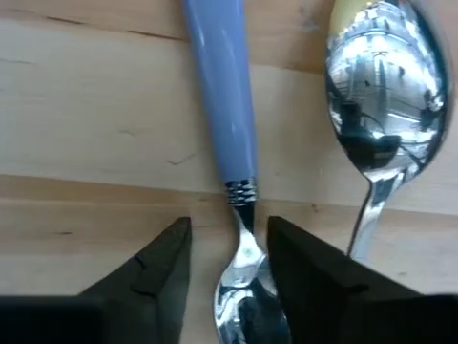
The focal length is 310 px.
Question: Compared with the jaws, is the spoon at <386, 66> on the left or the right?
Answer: right

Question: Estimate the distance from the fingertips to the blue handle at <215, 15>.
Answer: 68 mm

